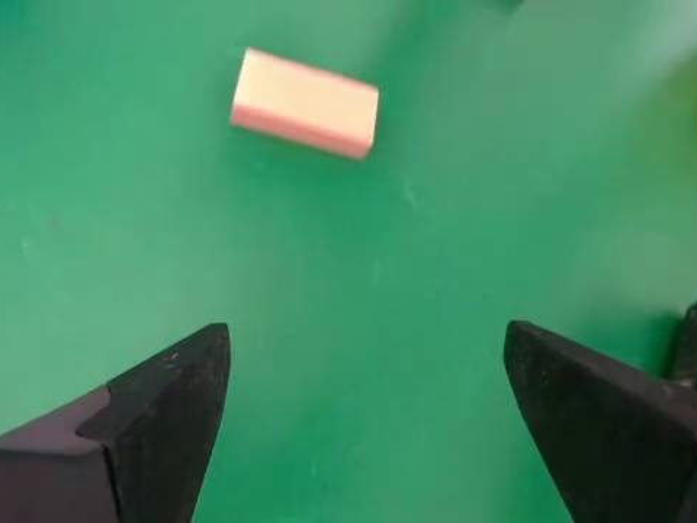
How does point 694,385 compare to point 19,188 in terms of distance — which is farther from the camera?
point 694,385

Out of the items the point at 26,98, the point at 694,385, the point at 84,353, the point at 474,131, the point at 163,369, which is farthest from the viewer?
the point at 474,131

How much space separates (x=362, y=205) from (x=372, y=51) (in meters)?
0.09

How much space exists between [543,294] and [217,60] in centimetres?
18.1

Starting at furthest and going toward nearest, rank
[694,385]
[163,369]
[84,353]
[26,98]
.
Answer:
[694,385] > [26,98] > [84,353] > [163,369]

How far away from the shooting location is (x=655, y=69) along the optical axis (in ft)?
1.00

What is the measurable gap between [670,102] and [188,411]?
13.25 inches

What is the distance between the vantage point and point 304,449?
0.16 metres

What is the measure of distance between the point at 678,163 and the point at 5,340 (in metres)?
0.34

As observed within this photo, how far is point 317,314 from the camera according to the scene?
0.18 metres

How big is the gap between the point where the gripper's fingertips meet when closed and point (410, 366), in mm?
83

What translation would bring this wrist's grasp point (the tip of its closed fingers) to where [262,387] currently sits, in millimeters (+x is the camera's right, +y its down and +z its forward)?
(-35, 25, 57)

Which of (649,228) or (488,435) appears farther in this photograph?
(649,228)

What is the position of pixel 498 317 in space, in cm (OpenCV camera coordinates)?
(6.5, 2.4, 20.8)

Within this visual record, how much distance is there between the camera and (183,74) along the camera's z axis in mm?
198

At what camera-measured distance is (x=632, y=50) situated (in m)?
0.30

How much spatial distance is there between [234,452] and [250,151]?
118mm

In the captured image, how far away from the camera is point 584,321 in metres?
0.22

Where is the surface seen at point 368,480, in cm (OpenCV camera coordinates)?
(0.7, 7.8, 16.8)

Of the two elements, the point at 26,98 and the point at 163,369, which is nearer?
the point at 163,369

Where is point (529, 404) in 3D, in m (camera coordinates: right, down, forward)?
(0.037, 0.029, 0.097)

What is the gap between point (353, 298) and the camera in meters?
0.19

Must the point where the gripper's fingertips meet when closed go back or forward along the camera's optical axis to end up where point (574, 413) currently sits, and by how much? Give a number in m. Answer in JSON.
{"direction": "back", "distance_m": 0.027}

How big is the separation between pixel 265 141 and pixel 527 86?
0.507 feet

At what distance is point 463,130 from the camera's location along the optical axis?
23.8 cm

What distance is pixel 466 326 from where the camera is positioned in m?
0.20

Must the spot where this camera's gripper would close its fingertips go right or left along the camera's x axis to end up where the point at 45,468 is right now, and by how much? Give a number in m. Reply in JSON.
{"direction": "left", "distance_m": 0.034}
